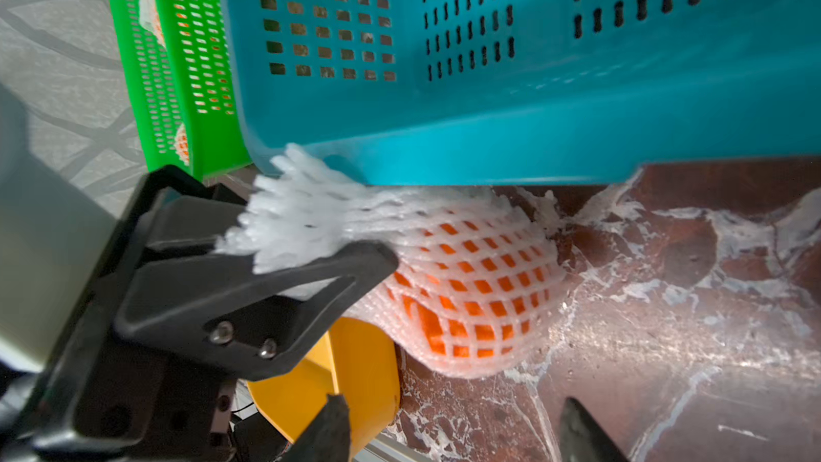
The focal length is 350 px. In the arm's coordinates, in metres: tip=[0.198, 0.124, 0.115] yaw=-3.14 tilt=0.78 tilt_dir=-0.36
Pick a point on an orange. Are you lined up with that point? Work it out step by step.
Orange: pixel (474, 297)
Where the gripper would land if lowered straight down: (601, 285)
Error right in the image ≈ -0.019 m
Error up in the image ≈ 0.014 m, ignoring height (the point only appears below the landing spot because of the viewpoint)
Image right, in the arm's axes = (cos(yaw), sin(yaw)) = (cos(-3.14), sin(-3.14)) = (-1.000, -0.002)
Image up, in the arm's axes = (-sin(yaw), cos(yaw)) = (0.002, -1.000)
Move = error right × image right + error up × image up = -0.019 × (-1.000, -0.002) + 0.014 × (0.002, -1.000) = (0.019, -0.014) m
New position = tip + move = (0.198, 0.124) + (0.019, -0.014) = (0.217, 0.110) m
Length of the move = √(0.019² + (-0.014)²) = 0.024 m
Lined up (within 0.02 m)? 0.024 ≥ 0.02, so no
